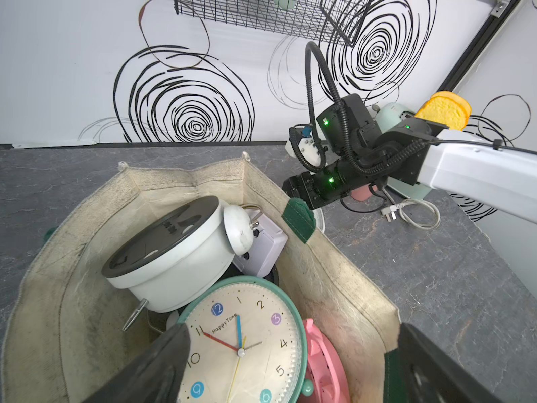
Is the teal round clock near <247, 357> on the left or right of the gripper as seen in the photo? left
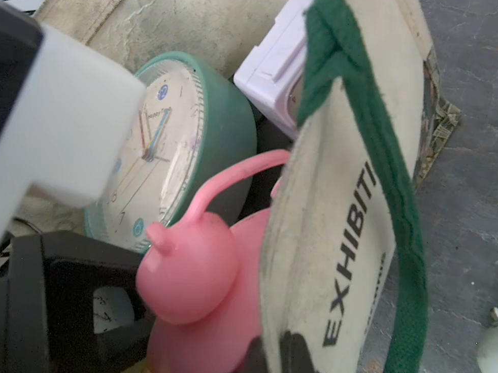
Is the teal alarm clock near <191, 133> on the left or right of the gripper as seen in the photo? left
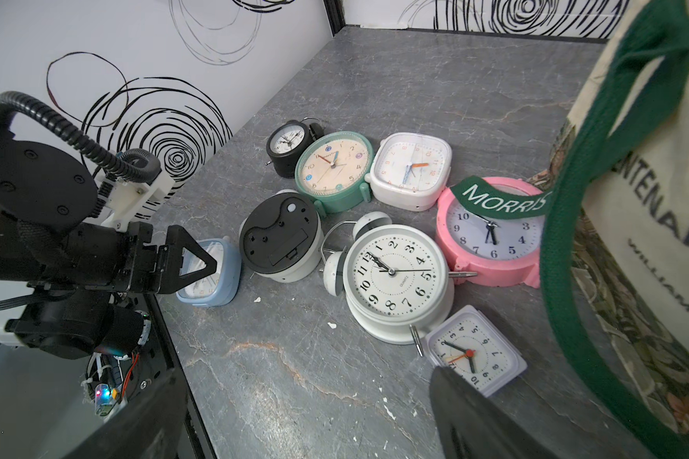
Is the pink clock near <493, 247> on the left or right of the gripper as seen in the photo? right
